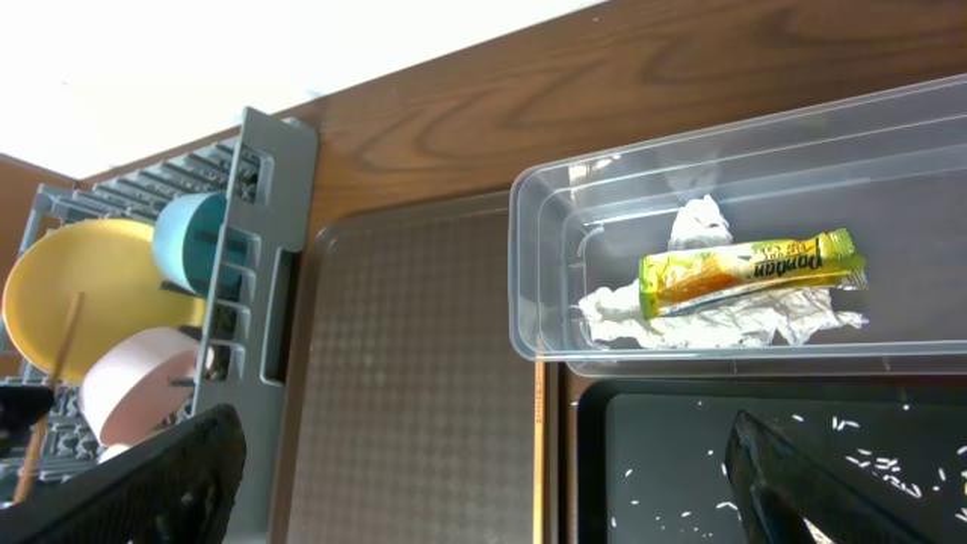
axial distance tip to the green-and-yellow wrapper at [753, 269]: 22.0 cm.
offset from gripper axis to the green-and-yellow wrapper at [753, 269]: 17.8 cm right, 6.1 cm down.
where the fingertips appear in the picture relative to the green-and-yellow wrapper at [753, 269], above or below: Below.
